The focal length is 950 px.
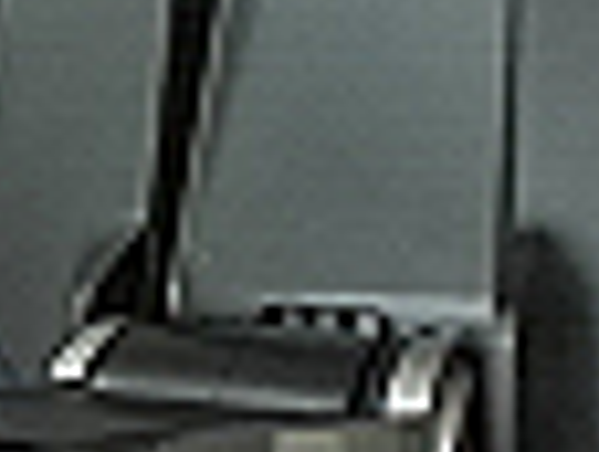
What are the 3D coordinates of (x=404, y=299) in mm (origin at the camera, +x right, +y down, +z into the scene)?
(51, 36, 470)

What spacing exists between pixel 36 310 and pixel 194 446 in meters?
0.310

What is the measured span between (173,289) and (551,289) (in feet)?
0.658

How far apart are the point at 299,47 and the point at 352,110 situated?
51 mm

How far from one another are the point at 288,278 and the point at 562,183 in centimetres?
15.0

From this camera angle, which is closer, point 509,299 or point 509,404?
point 509,404

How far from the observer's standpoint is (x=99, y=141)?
527mm

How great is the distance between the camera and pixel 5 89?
561 mm

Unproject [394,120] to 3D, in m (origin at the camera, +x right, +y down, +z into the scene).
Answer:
(0.049, -0.055, 0.494)

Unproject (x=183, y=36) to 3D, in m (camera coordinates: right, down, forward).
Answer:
(-0.065, -0.107, 0.529)

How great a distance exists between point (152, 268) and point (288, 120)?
109 mm

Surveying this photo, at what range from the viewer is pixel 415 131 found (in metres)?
0.488

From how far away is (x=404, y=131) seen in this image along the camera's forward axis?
1.607ft

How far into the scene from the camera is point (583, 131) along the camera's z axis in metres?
0.425

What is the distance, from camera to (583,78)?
1.409 feet

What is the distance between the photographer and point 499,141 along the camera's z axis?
468mm

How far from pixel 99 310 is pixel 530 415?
225 millimetres

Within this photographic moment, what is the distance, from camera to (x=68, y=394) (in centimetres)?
35.0

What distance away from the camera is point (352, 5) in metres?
0.518
